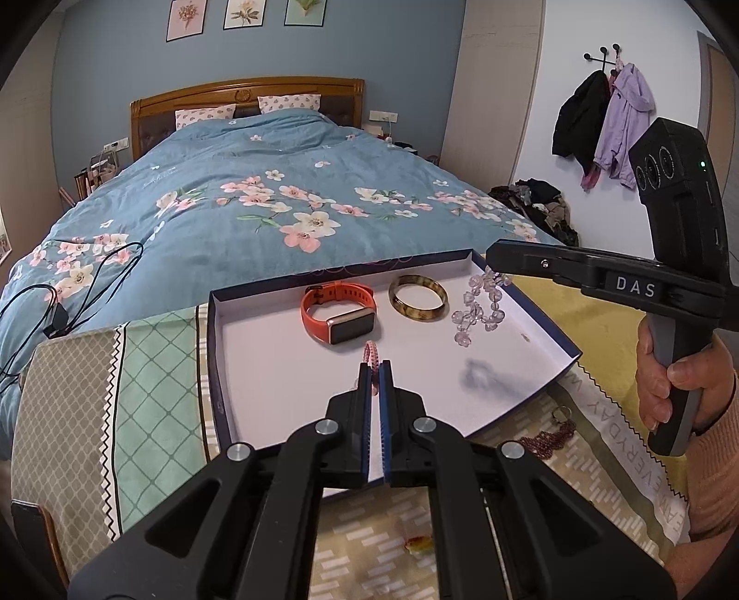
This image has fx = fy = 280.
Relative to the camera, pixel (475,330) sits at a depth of 269 mm.
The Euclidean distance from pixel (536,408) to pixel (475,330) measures 100 mm.
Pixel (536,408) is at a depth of 202 mm.
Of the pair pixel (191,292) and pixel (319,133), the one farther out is pixel (319,133).
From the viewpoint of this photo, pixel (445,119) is 2237 mm away.
